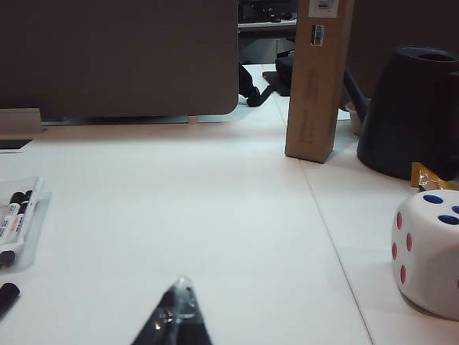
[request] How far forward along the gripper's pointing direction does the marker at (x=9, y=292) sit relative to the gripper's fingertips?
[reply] Roughly 5.9 in
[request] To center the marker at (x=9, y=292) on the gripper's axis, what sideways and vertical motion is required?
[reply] 7.2 in to the left and 7.8 in down
